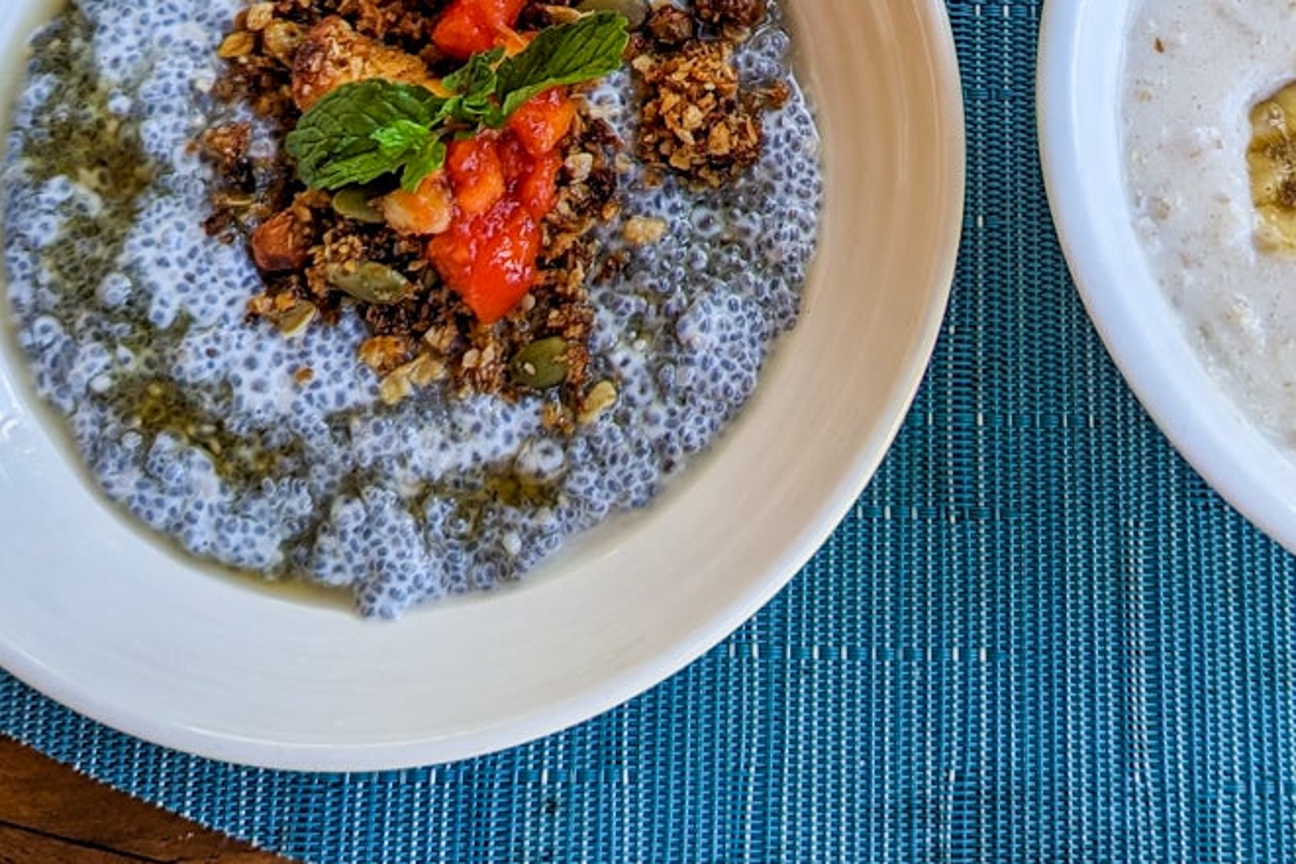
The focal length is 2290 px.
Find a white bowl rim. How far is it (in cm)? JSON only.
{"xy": [1293, 479], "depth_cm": 29.8}
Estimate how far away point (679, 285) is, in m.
0.332
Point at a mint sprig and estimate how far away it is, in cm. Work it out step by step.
Pixel: (448, 112)
Endpoints: (295, 165), (624, 34)
Span in the image = √((624 - 295)² + (165 - 34)²) = 354 px
Physical span ≈ 4.9 cm
Distance from the camera = focal length · physical span / span in the image = 2290 · 4.9 / 354 = 31.7 cm
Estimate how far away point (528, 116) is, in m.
0.326
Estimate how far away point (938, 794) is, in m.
0.341
